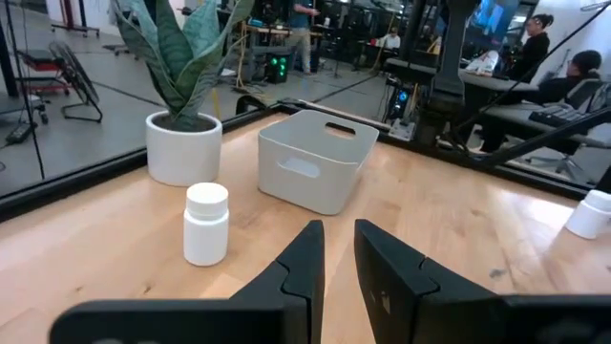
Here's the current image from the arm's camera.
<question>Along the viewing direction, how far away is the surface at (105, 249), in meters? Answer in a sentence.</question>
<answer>The surface at (105, 249) sits about 0.281 m away.</answer>
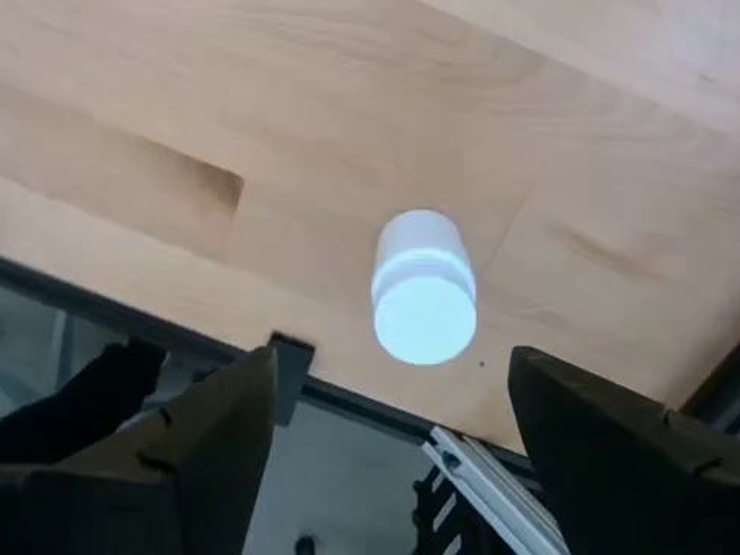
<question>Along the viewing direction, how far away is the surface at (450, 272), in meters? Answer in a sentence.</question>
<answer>The surface at (450, 272) sits about 0.185 m away.</answer>
